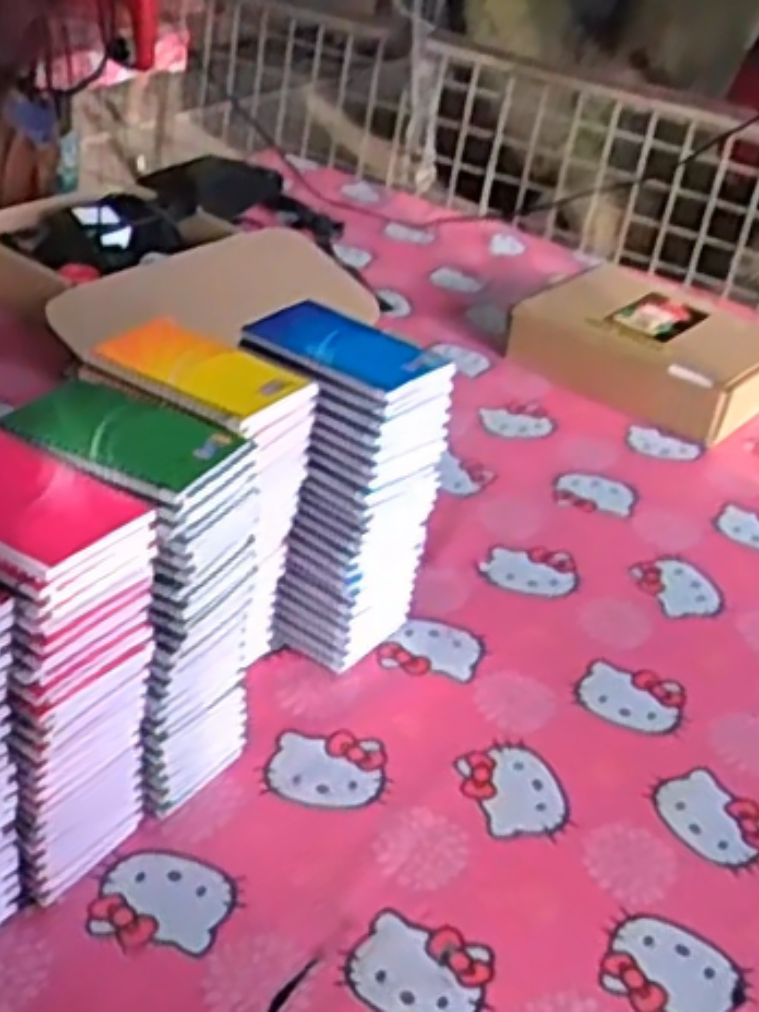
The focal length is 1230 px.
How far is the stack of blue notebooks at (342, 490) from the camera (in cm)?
91.2
